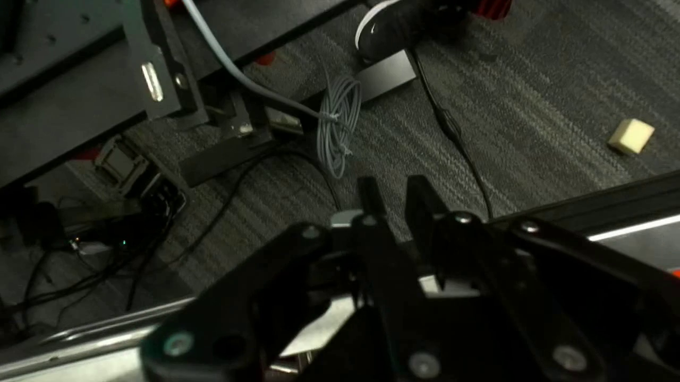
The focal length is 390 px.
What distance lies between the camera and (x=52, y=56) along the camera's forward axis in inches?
11.67

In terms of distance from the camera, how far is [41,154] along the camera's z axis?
1.083ft

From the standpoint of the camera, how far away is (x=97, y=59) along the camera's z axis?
30.6 centimetres

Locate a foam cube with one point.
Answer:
[632, 137]

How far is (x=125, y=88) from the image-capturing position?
1.010ft

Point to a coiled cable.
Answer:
(340, 125)

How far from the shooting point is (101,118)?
1.034ft

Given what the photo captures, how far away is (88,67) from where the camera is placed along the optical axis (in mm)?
309

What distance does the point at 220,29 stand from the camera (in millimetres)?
286
